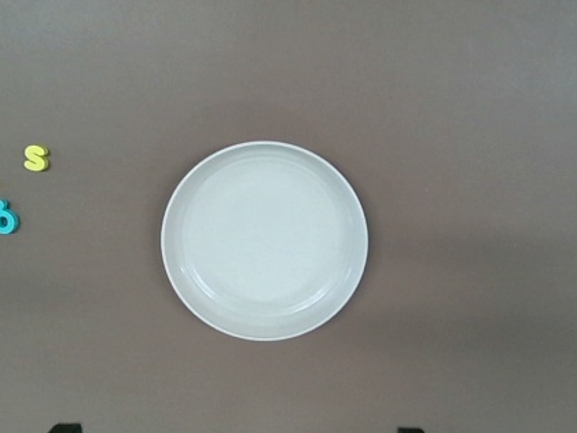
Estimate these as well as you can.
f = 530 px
So how far away from us is the surface at (298,195) in this picture?
520mm
Point to a beige plate, then give the depth in mm.
(263,239), 531mm
